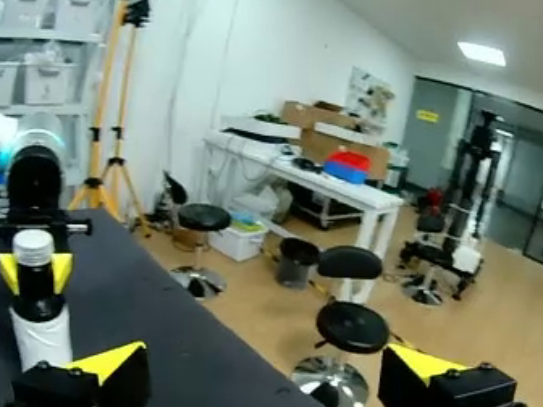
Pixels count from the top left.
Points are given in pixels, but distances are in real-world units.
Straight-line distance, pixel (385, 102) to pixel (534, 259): 3.31 m.
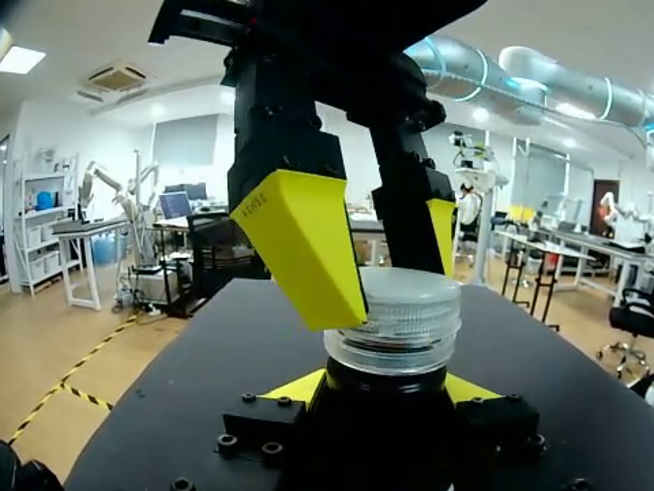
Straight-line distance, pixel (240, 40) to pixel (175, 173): 5.19 m.
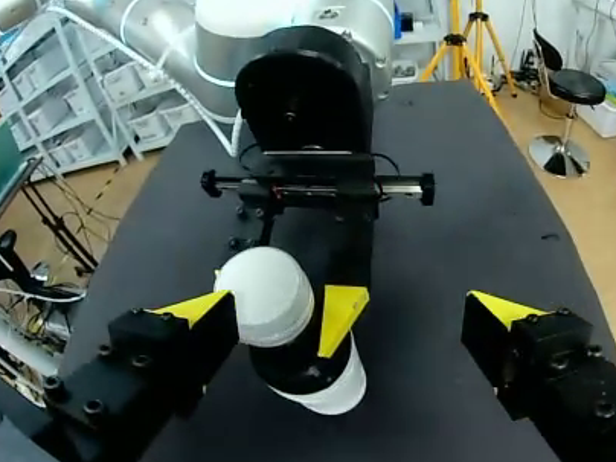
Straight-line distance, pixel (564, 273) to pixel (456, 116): 0.34 m.
